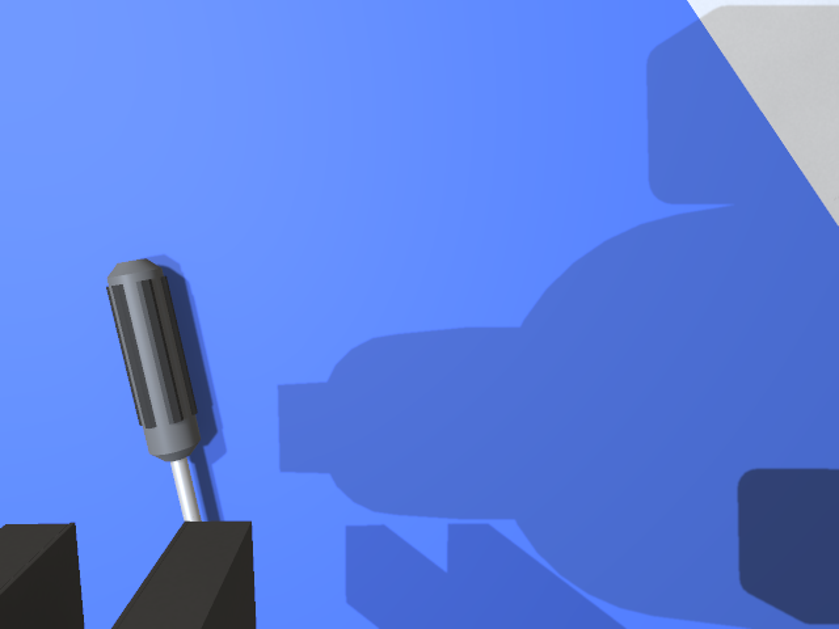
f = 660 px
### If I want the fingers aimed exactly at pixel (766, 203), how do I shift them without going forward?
Right by 0.132 m and up by 0.058 m

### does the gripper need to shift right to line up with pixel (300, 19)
Yes

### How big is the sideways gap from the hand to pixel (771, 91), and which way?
Right by 0.132 m

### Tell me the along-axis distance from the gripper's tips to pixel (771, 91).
0.071 m

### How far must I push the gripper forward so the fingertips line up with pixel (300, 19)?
0.073 m

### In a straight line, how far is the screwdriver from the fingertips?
0.065 m

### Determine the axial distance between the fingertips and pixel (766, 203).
0.071 m

